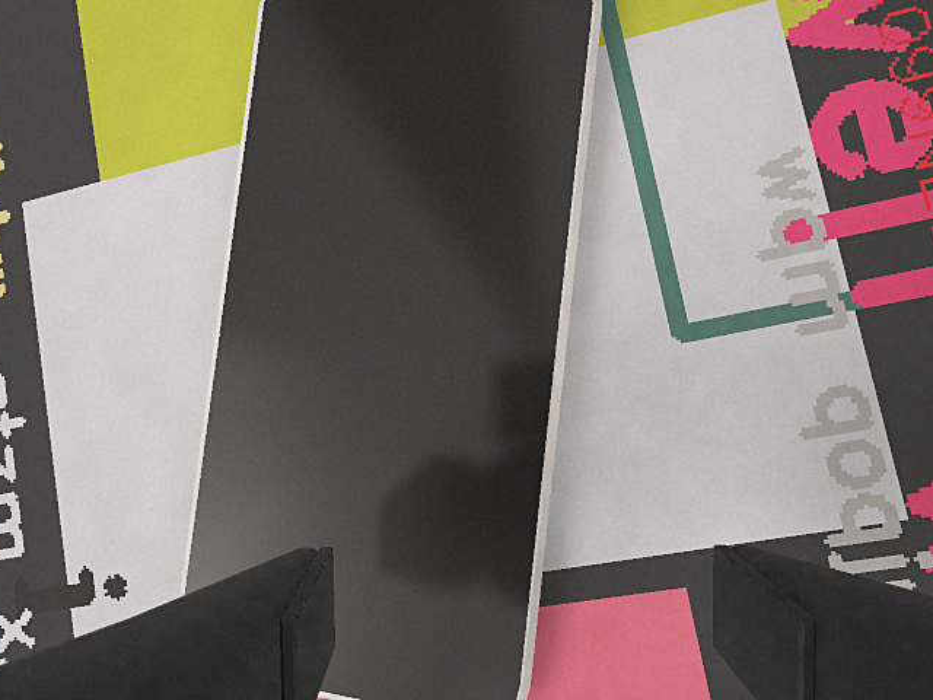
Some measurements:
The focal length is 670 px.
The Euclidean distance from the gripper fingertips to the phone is 0.058 metres.
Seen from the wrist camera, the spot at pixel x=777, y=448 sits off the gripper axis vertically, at 0.021 metres up.
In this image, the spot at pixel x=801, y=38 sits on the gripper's right.
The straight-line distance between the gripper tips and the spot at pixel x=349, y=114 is 0.105 metres.
